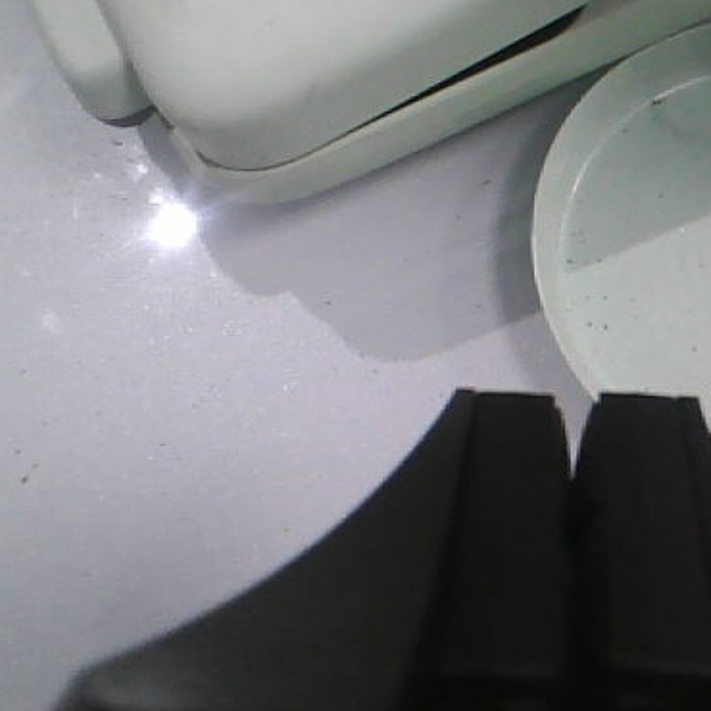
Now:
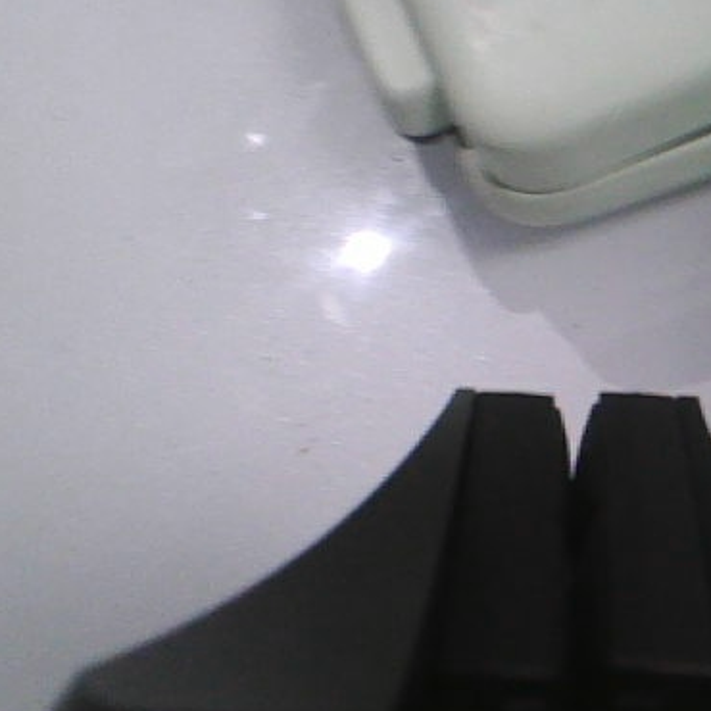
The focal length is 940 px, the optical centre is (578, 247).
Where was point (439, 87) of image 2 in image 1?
[129, 64]
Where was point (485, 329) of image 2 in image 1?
[231, 319]
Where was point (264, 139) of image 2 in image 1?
out of view
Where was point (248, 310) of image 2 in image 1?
out of view
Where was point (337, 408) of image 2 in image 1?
[67, 427]
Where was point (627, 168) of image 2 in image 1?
[356, 133]
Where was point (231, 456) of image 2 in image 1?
out of view
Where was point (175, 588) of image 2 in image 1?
out of view
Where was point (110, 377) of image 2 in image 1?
out of view
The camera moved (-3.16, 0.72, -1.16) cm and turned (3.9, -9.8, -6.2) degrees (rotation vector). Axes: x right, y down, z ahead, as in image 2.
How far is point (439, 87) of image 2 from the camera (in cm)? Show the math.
Same point in image 1: (129, 64)
Lens distortion: small
With the camera's turn undone = (129, 64) rotated by (-3.9, 9.8, 6.2) degrees = (334, 103)
Disparity in x = 334 - 439 = -105 px
Pixels from centre = 334 - 578 = -244 px
Depth = (focal length × move right - pixels from centre × move ahead) / disparity = (940 × (-3.16) - (-244) × (-1.16)) / (-105) = (-2970.4 - 283.04) / (-105) = -3253.44 / (-105) = 31.0 cm
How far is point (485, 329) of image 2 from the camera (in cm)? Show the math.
Same point in image 1: (231, 319)
Lens distortion: small
With the camera's turn undone = (231, 319) rotated by (-3.9, 9.8, 6.2) degrees = (394, 351)
Disparity in x = 394 - 485 = -91 px
Pixels from centre = 394 - 578 = -184 px
Depth = (focal length × move right - pixels from centre × move ahead) / disparity = (940 × (-3.16) - (-184) × (-1.16)) / (-91) = (-2970.4 - 213.44) / (-91) = -3183.84 / (-91) = 35.0 cm
